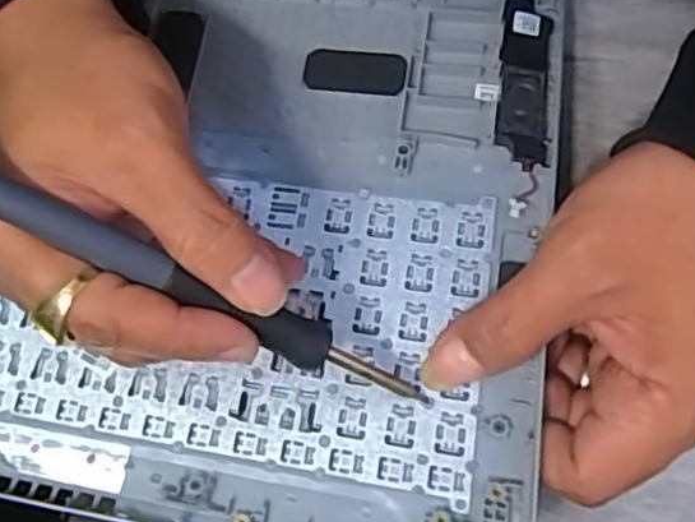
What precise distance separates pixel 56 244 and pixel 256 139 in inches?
4.48

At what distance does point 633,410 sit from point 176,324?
0.136 m

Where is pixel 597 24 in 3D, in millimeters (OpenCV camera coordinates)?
(105, -101, 355)

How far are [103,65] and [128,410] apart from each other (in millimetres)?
121

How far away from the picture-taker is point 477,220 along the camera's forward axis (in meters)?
0.298

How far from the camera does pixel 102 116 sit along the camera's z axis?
22.4 cm

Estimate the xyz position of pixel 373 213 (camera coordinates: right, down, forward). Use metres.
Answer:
(0.008, -0.018, 0.303)

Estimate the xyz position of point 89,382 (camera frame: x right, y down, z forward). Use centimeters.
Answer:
(-9.3, 4.4, 28.5)

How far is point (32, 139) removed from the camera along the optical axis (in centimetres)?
22.2

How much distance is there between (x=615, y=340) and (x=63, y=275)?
0.543 ft

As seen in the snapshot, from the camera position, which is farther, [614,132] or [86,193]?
[614,132]

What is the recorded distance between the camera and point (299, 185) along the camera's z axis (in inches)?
12.12

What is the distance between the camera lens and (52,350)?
289 millimetres

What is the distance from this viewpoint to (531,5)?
32.7 centimetres

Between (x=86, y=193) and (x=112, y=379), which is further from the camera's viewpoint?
(x=112, y=379)

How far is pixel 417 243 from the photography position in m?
0.298

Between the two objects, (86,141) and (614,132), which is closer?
(86,141)

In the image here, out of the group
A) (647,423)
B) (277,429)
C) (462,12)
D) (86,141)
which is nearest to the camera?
(86,141)

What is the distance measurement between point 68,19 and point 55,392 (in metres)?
0.132

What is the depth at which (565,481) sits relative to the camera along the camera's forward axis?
26.0 centimetres

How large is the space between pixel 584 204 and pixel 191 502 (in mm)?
157

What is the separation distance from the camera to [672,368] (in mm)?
248

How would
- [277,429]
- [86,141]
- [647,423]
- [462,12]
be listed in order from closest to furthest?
[86,141]
[647,423]
[277,429]
[462,12]
